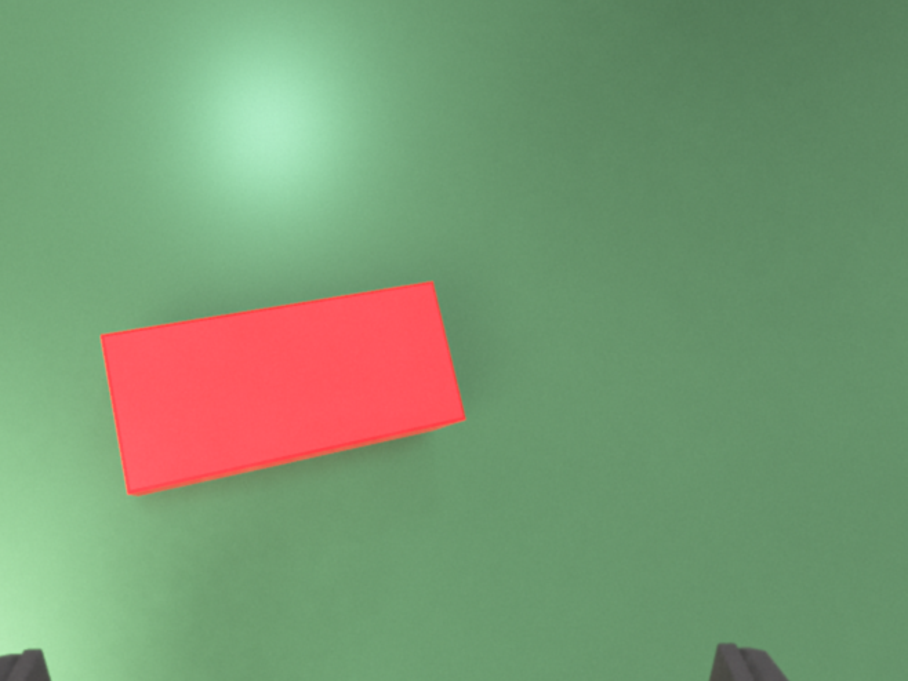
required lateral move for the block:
Left
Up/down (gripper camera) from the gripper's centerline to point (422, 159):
Up
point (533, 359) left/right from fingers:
2 inches to the right
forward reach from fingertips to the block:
5 inches
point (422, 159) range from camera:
12 inches
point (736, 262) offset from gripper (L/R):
6 inches to the right
